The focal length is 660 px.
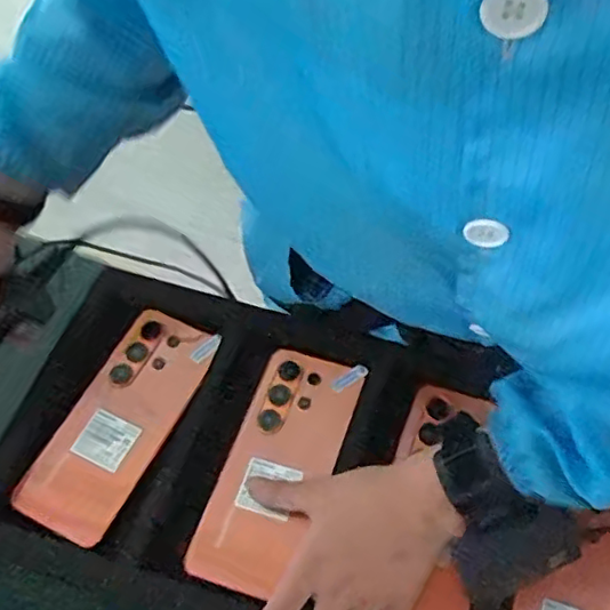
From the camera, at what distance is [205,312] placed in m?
0.55

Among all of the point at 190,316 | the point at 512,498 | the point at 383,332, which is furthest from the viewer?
the point at 190,316

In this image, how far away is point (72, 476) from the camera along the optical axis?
1.650 feet

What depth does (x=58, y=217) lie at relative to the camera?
51.1cm

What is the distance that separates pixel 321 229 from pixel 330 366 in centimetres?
15.9

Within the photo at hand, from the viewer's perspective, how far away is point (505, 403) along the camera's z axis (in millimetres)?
359

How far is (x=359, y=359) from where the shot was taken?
0.50 m

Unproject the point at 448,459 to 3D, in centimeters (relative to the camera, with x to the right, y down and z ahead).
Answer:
(8.6, 9.2, 37.8)

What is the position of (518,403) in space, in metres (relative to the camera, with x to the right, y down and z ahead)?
(0.119, 0.055, 0.348)

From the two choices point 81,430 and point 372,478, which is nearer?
point 372,478

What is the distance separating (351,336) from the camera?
51.0 cm

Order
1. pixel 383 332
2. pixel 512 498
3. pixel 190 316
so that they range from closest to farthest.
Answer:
pixel 512 498, pixel 383 332, pixel 190 316

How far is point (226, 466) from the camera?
48.6 cm

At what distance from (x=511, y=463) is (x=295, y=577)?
6.12 inches

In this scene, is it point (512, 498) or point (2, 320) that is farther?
point (2, 320)

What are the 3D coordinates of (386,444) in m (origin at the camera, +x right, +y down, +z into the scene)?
(0.061, 0.102, 0.469)

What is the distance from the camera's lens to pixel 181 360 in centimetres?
53.0

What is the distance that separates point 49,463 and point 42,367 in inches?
2.97

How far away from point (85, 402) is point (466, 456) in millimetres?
294

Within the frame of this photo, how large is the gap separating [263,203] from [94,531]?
259 mm

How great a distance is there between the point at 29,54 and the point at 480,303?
0.32 meters

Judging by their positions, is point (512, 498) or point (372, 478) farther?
point (372, 478)

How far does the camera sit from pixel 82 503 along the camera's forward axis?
1.609 feet
